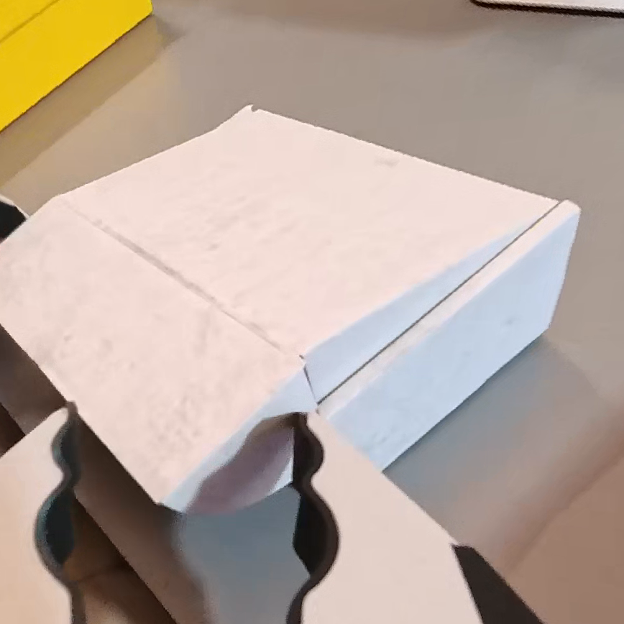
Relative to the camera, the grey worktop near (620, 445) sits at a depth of twenty centimetres.
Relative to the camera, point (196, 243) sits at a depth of twenty centimetres.
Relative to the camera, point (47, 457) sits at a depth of ten centimetres.
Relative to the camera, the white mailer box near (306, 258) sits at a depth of nineteen centimetres.
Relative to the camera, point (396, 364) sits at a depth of seventeen centimetres.
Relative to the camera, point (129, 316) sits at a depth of eighteen centimetres.
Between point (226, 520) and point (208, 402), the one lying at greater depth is point (226, 520).
